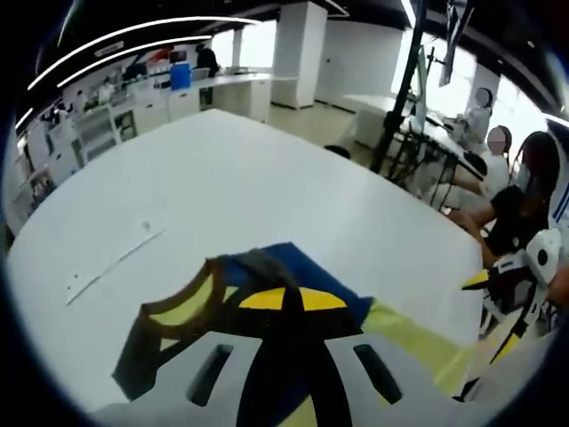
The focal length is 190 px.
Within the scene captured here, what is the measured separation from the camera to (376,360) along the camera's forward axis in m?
0.045

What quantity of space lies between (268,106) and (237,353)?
321.6 centimetres

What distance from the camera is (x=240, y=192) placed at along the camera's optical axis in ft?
1.136

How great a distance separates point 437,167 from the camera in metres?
1.326

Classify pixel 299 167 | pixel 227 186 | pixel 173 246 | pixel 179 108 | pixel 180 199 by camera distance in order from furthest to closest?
pixel 179 108 → pixel 299 167 → pixel 227 186 → pixel 180 199 → pixel 173 246

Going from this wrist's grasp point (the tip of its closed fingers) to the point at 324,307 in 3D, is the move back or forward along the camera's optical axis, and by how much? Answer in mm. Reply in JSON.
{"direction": "back", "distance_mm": 41}

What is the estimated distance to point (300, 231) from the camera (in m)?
0.294

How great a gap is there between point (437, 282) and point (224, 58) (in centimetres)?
664.4

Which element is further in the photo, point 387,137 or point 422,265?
point 387,137

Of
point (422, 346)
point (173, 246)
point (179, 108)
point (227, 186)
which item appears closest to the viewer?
point (422, 346)

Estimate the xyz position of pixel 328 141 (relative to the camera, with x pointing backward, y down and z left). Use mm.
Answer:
(-2483, -937, -506)

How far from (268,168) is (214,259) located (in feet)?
0.808

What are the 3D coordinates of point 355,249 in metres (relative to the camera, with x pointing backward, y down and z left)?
(-0.278, 0.062, -0.098)

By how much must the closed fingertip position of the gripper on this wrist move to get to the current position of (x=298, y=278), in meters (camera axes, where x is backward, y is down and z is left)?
(-0.103, 0.037, -0.010)

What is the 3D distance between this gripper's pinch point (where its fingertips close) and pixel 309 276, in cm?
11.5

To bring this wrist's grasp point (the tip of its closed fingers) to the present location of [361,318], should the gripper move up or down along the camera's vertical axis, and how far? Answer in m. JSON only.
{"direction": "down", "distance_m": 0.079}

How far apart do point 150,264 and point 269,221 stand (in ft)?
0.671

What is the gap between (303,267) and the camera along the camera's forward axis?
240 millimetres

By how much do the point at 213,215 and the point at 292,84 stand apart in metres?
3.961

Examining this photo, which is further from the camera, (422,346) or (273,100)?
(273,100)

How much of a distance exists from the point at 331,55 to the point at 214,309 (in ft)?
16.614

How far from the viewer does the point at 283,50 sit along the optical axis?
9.763ft

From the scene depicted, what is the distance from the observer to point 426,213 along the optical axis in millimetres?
361

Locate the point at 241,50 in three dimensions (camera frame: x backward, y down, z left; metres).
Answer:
(-3.943, -4.678, 1.493)

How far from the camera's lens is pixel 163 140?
1.642ft

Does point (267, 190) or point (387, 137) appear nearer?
point (267, 190)

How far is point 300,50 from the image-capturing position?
277.7 cm
